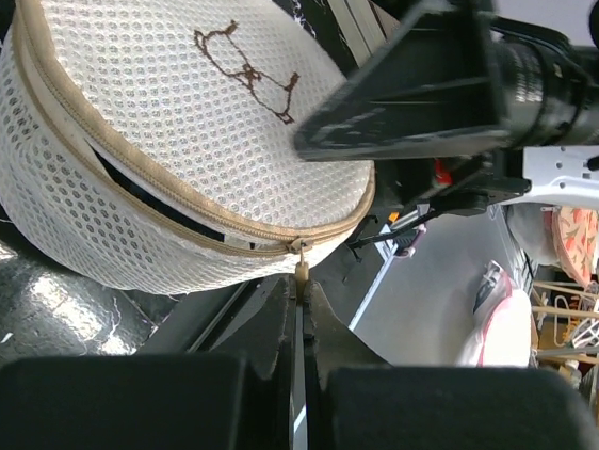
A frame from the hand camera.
The camera sees pixel x=31, y=423 at a depth of 3.1 centimetres.
The distance of pixel x=368, y=166 from pixel x=355, y=125 is about 3.5 centimetres.
The camera is separated from pixel x=355, y=125 by 16.8 centimetres.
Pixel x=350, y=248 sits deeper in the scene than pixel x=368, y=166, by 23.3 centimetres.
Relative to the camera, pixel x=19, y=131 sits at a depth of 15.1 centimetres.
The depth of pixel x=187, y=338 is 30.3 centimetres.
The range from the camera to pixel x=522, y=220 is 78.0 centimetres.
